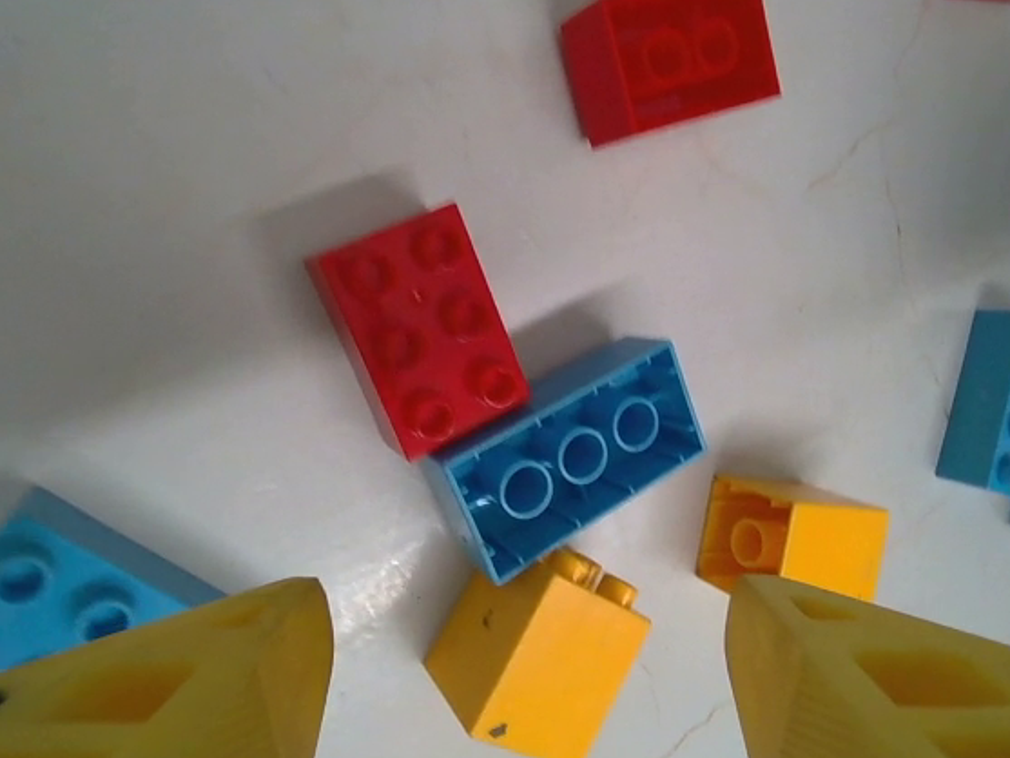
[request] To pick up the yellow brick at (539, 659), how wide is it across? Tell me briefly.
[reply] Somewhere near 43 millimeters.
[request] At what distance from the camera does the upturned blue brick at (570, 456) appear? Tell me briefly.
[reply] Maybe 170 millimeters.
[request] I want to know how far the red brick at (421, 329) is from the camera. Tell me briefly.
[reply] Depth: 150 millimeters.
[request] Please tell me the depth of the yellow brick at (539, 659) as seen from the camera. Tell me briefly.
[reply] Somewhere near 155 millimeters.
